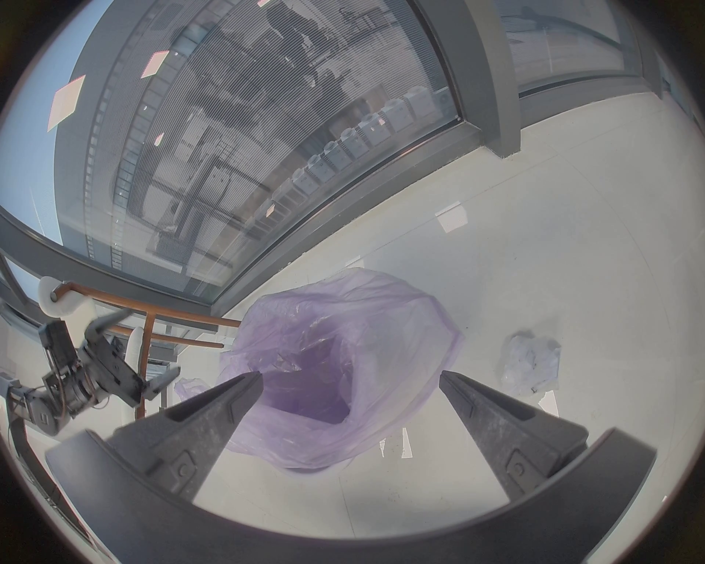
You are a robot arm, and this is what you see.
| which nearer point x=361, y=138 vs point x=470, y=303 | Point x=470, y=303 |
| deeper object, point x=511, y=371 vs point x=285, y=263 | Point x=285, y=263 |
| measured distance point x=470, y=303 to point x=511, y=371 | 0.146 m |
| depth reading for point x=513, y=294 | 0.283 m |
